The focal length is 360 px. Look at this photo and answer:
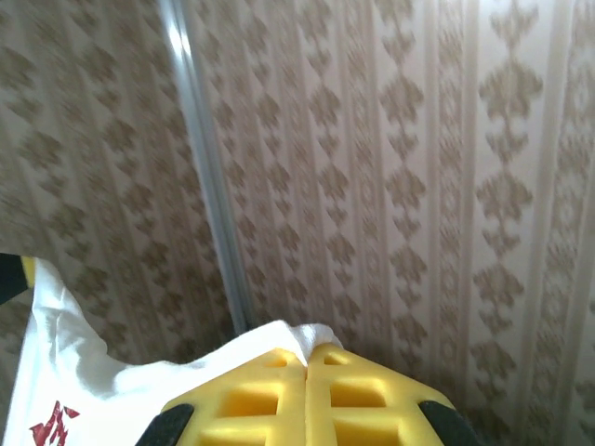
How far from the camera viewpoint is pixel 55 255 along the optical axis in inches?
26.75

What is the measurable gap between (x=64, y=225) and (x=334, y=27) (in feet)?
1.97

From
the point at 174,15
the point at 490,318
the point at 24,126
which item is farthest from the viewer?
the point at 174,15

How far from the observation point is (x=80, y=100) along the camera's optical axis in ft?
2.21

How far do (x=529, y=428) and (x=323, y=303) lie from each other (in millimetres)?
420

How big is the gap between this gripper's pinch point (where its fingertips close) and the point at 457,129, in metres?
0.47

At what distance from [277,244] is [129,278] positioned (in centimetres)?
33.2

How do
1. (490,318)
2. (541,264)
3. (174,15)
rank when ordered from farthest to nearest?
(174,15)
(490,318)
(541,264)

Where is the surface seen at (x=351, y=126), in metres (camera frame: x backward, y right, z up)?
(-0.595, 0.085, 0.157)

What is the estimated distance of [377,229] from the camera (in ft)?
2.08

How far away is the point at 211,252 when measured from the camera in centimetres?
94.2

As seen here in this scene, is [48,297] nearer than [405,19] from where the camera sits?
Yes

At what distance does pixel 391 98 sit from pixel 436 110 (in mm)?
70

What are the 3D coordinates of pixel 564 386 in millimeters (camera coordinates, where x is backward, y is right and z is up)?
(-511, 377, -234)

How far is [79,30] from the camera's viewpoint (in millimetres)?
654

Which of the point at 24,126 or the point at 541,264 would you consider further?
the point at 24,126

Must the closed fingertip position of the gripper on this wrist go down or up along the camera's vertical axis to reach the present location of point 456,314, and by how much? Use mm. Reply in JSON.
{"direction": "down", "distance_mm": 114}

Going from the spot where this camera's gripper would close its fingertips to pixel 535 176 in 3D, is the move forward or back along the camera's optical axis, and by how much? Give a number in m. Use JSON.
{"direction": "forward", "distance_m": 0.351}

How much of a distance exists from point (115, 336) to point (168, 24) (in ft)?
2.23

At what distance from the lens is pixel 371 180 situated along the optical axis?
0.61m

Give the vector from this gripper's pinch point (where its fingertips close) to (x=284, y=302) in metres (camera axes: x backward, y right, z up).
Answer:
(-0.810, -0.039, -0.162)

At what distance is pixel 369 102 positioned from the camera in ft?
1.83

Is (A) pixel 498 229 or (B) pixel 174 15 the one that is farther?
(B) pixel 174 15

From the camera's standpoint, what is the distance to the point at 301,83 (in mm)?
630

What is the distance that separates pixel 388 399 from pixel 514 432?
2.286ft

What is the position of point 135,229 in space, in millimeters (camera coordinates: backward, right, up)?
(-786, -359, -16)

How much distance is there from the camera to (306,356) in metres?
0.08
